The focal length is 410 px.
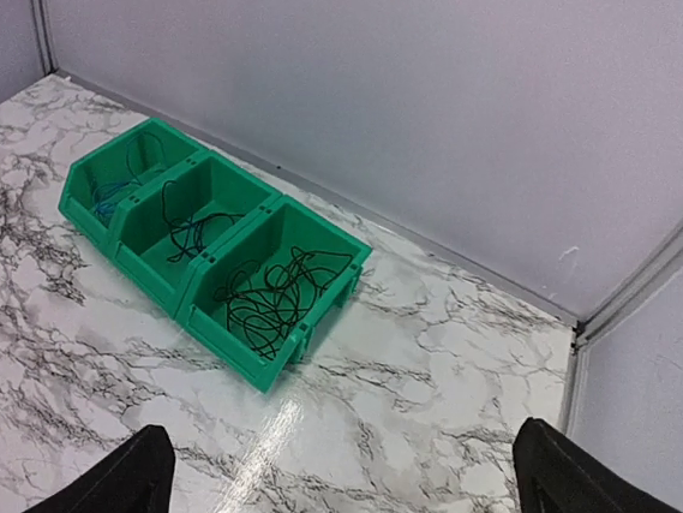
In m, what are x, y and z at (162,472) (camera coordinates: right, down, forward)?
(-0.045, 0.055, 0.089)

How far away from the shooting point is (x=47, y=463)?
297 millimetres

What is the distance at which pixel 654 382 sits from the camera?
13.98 inches

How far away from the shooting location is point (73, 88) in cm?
67.2

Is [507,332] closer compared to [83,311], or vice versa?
[83,311]

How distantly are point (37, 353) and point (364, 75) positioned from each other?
0.497m

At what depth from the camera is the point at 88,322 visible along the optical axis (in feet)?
1.314

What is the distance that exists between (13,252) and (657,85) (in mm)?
782

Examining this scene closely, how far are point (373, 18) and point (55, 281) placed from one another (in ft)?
1.595

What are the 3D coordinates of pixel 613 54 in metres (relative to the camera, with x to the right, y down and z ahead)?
(0.274, -0.199, 0.318)

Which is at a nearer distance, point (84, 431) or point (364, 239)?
point (84, 431)

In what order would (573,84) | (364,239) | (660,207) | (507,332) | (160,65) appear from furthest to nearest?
(160,65) > (364,239) > (507,332) > (660,207) > (573,84)

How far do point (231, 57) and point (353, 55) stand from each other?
0.633 ft

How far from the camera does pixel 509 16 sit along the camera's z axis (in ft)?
1.139

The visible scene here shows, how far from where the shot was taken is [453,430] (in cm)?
40.7

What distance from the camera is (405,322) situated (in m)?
0.484

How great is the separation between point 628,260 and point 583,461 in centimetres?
51.0

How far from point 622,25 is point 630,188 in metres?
0.189

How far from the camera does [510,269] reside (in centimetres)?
56.0

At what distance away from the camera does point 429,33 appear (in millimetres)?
398

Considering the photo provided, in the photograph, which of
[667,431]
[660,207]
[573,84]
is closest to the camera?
[667,431]

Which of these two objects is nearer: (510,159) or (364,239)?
(510,159)

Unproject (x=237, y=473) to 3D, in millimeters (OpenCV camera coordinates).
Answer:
(-97, 202, 342)
